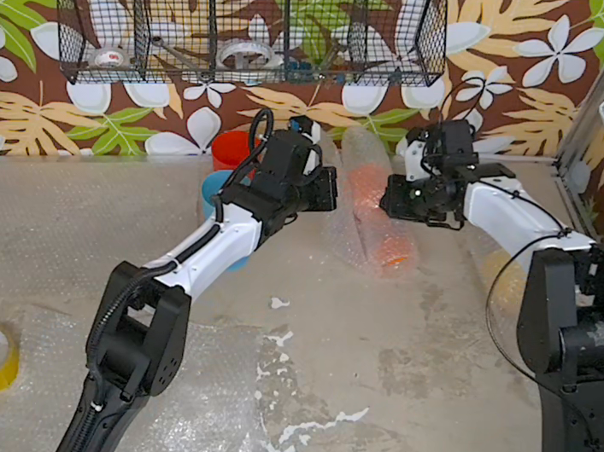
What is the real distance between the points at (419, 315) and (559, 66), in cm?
51.5
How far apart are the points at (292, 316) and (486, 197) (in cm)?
38.5
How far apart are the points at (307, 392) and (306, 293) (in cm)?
17.2
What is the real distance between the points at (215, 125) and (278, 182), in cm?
40.8
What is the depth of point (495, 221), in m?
0.73
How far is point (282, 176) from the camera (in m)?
0.84
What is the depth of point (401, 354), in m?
0.97
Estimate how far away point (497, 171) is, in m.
0.80
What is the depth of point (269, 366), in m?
0.96
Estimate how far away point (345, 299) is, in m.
1.03
